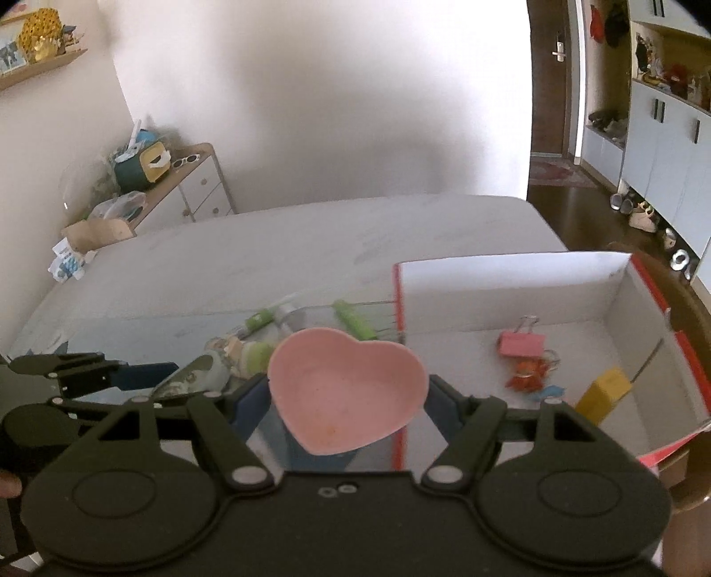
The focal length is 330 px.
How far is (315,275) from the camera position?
48.7cm

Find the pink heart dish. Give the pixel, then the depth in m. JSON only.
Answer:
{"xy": [345, 391], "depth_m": 0.140}

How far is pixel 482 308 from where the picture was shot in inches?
13.19

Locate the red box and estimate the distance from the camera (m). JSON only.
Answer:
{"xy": [631, 284], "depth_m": 0.262}

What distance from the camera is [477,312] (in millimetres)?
339

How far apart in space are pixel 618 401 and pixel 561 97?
2979 mm

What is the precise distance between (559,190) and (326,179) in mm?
1797

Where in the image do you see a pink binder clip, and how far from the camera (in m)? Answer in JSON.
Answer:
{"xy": [522, 344], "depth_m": 0.307}

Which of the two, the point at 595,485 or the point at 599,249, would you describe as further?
the point at 599,249

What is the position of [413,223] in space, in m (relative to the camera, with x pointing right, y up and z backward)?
(0.109, 0.137, -0.544)

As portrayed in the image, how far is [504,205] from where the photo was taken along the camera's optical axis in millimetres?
546

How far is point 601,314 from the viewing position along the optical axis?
32.3cm

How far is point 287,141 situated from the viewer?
1.14 m

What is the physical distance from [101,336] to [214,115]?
0.99 metres

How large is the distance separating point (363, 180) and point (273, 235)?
2.526 ft

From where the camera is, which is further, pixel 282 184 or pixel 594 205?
pixel 594 205

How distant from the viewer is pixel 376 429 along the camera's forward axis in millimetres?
130

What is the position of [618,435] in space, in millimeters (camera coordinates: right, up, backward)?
(270, -132, -230)

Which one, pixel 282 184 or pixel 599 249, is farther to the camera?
pixel 599 249

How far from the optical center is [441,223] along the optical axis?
53.3 centimetres
